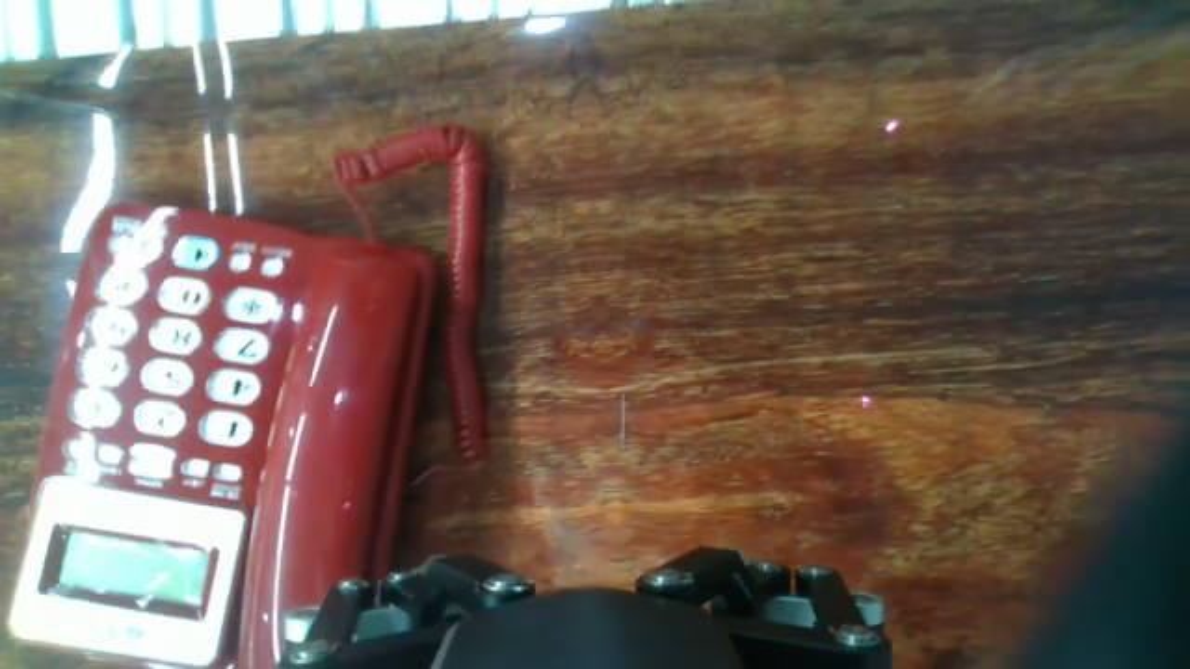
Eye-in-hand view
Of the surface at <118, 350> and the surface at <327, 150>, the surface at <327, 150> is lower.
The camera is 41.3 centimetres above the table.
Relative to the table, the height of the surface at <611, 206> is 0.0 centimetres.
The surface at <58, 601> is 6.1 centimetres above the table.
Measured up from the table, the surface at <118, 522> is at 5.5 centimetres.
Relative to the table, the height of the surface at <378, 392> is 3.9 centimetres.
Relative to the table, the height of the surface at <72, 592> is 6.0 centimetres.
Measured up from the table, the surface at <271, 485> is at 5.0 centimetres.
